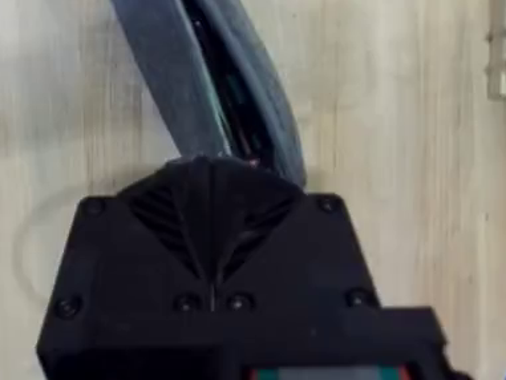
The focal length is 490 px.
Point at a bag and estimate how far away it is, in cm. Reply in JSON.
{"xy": [181, 35], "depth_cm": 30.1}
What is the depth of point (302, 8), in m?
0.391
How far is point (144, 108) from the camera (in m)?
0.381
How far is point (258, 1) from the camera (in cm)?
38.7
